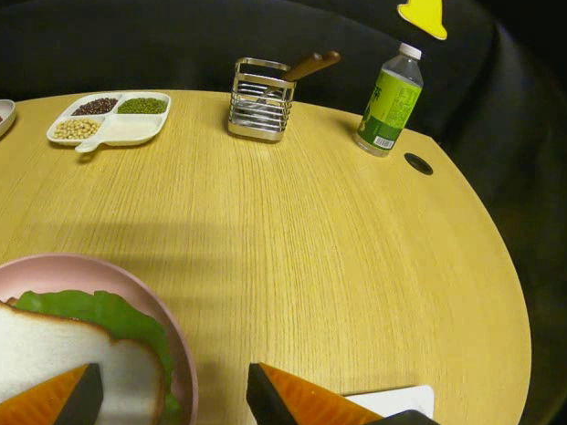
The camera is separated from the surface at [233, 381] by 17.2 cm.
The picture puts the bread slice at [24, 364] at a depth of 10.0 cm.
From the camera's viewpoint, the farther of the surface at [343, 265] and the white tray at [403, 400] is the surface at [343, 265].
The surface at [49, 259] sits 16.4 cm from the camera.
In this image, the depth of the surface at [97, 356] is roughly 12.5 cm.
Of the two, the surface at [60, 138] and the surface at [126, 229], the farther is the surface at [60, 138].
